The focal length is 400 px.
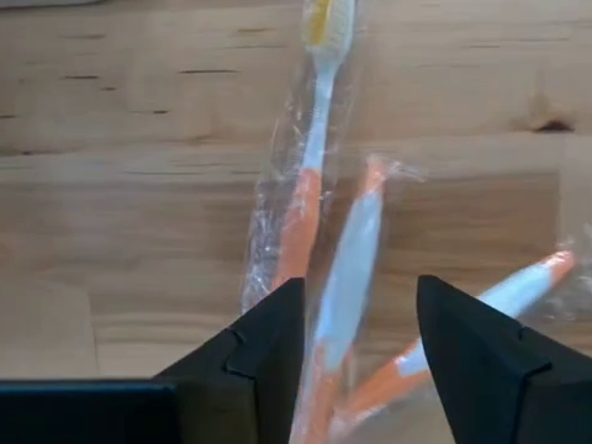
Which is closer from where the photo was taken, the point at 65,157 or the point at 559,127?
the point at 559,127

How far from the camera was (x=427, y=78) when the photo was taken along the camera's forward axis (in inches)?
5.12

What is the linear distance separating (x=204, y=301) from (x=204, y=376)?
0.10 m

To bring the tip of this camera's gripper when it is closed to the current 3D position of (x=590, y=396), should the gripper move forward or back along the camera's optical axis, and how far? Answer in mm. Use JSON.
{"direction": "back", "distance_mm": 65}

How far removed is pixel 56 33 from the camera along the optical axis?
0.15 metres

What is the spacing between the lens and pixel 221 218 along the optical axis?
0.478ft

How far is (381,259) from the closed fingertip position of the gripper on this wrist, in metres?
0.03

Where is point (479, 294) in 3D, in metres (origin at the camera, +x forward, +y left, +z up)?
(0.135, -0.064, -0.025)

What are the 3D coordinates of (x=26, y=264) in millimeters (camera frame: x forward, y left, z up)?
(158, 101, -16)

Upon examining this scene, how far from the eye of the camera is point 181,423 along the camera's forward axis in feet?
0.12

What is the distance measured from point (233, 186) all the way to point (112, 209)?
46 millimetres

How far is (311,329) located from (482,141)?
0.09m

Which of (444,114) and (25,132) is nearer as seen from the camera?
(444,114)

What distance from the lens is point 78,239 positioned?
0.506ft

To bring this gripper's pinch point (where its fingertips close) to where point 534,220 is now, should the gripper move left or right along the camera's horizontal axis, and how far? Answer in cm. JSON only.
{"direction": "right", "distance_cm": 6.2}

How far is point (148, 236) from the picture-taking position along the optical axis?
150mm

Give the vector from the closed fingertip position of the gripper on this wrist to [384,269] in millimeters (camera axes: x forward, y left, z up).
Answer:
(31, -11, 2)

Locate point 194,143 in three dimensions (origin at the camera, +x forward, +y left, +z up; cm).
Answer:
(14.4, 3.5, 2.8)

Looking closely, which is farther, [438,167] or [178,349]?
[178,349]

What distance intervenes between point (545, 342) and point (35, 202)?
0.17m

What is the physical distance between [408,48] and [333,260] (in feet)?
0.25

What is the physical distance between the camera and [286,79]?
13.7cm

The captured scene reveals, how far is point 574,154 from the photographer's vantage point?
4.95 inches

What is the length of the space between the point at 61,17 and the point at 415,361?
0.17 meters

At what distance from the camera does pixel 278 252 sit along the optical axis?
0.14m
